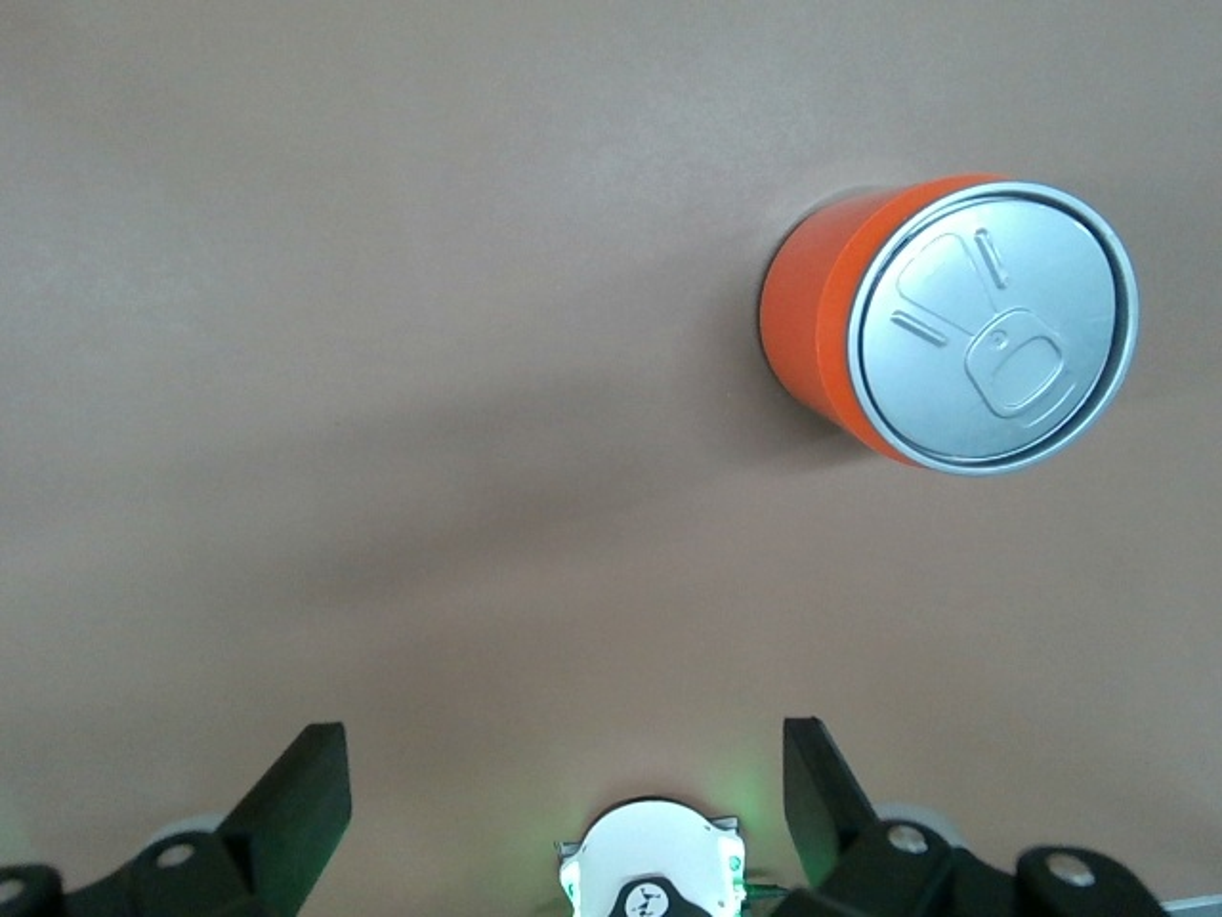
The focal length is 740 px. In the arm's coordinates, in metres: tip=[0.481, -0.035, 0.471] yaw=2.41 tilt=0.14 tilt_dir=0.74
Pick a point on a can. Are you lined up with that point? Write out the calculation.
Can: at (948, 316)
Where the gripper would land: (604, 387)
Offset right in the picture ≈ 0.196 m
Offset up in the picture ≈ 0.070 m
Picture right, in the arm's axes = (cos(yaw), sin(yaw)) = (cos(2.41), sin(2.41)) = (-0.744, 0.668)
Picture up, in the arm's axes = (-sin(yaw), cos(yaw)) = (-0.668, -0.744)
Move = offset right * picture right + offset up * picture up = 0.196 * (-0.744, 0.668) + 0.070 * (-0.668, -0.744) = (-0.193, 0.079) m
Goal = tip + move = (0.481, -0.035) + (-0.193, 0.079) = (0.288, 0.044) m
Length of the move = sqrt((-0.193)^2 + 0.079^2) = 0.209 m
Lined up (within 0.02 m)? 0.209 >= 0.02, so no
